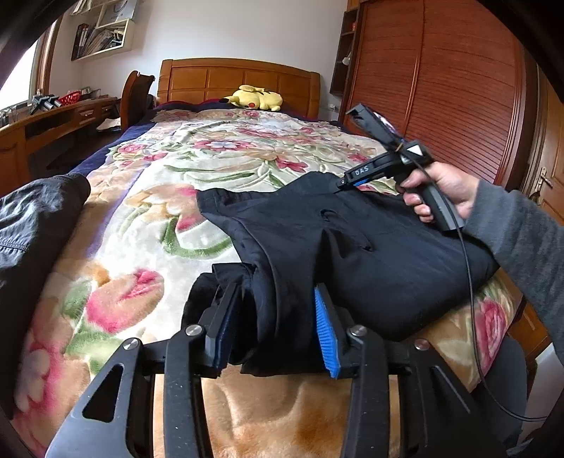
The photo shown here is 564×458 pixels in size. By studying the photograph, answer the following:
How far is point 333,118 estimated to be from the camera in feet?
6.118

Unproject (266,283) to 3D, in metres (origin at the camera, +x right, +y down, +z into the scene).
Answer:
(-0.005, 0.024, 0.115)

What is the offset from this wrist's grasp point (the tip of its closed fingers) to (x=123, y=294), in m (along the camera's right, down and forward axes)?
(-0.137, 0.016, 0.026)

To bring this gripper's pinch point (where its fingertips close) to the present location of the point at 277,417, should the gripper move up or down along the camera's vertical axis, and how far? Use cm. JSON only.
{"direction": "down", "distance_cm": 7.1}

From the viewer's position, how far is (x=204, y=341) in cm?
7.1

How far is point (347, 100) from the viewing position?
1477mm

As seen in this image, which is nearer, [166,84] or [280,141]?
[280,141]

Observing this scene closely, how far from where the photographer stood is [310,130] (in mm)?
1197

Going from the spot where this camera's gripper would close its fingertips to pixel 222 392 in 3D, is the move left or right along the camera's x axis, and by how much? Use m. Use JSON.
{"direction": "left", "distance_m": 0.032}

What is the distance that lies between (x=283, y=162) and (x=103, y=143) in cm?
104.0

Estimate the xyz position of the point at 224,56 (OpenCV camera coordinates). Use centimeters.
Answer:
(-43.5, -152.0, 132.7)

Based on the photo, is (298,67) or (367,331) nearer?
(367,331)

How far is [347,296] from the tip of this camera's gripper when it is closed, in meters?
0.049

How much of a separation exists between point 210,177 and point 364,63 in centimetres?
168.1

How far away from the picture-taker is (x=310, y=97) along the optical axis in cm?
167.2

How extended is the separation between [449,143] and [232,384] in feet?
4.152

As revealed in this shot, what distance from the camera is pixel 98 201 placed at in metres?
0.284

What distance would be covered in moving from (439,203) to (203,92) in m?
1.789

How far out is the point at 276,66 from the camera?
1.457 metres

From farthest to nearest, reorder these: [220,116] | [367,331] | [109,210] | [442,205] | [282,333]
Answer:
[220,116] > [109,210] > [442,205] > [282,333] > [367,331]

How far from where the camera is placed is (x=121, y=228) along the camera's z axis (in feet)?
0.783

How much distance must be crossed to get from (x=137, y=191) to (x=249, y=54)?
5.948 feet

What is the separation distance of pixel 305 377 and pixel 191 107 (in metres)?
1.663

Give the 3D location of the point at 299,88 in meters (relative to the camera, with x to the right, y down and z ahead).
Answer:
(0.208, -1.328, 1.604)

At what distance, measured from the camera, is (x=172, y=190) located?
13.32 inches

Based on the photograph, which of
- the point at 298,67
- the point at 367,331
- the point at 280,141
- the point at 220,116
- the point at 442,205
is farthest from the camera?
the point at 298,67

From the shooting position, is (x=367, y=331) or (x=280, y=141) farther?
(x=280, y=141)
